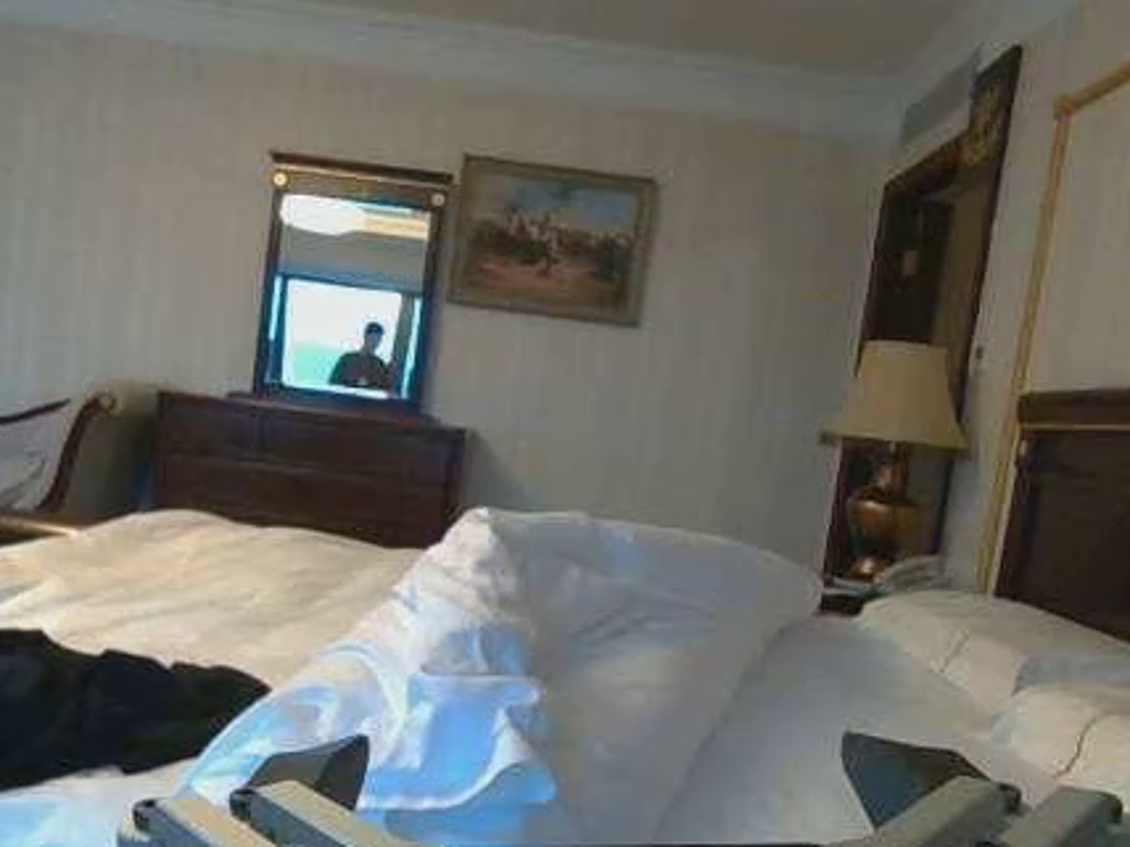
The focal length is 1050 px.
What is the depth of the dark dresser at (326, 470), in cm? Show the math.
True size ~ 114.4 cm
Endpoints: (156, 454), (458, 484)
Size in the image = sqrt((458 - 156)**2 + (484 - 454)**2) = 303 px
Depth = focal length * true size / size in the image = 1050 * 114.4 / 303 = 396.4 cm
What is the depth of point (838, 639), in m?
2.256
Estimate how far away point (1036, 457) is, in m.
2.602
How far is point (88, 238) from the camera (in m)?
4.312
